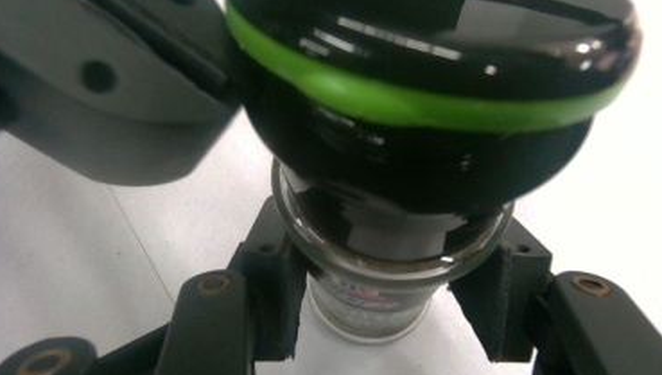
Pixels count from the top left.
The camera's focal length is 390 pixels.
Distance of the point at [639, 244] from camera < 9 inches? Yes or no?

Yes

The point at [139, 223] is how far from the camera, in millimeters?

151 millimeters

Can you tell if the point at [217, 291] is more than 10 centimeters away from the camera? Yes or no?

No

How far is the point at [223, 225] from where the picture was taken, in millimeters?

149 millimeters

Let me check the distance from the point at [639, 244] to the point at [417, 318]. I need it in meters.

0.090 meters

